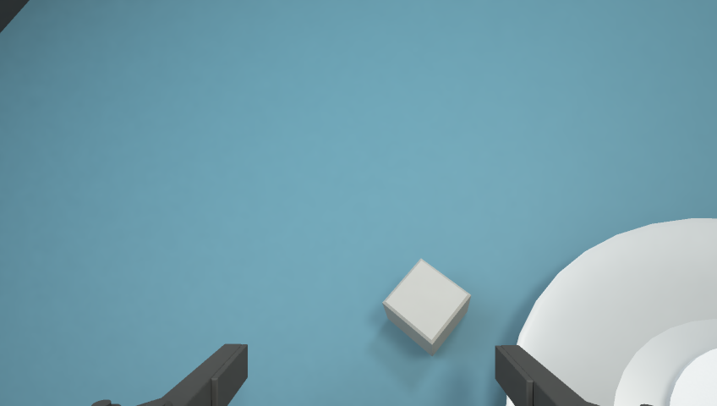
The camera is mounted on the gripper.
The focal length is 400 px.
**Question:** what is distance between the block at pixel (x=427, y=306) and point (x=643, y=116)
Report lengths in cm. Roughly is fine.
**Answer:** approx. 20 centimetres

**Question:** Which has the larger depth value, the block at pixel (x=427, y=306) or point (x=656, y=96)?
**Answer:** point (x=656, y=96)

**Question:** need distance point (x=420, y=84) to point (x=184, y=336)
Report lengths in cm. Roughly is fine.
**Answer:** approx. 24 centimetres

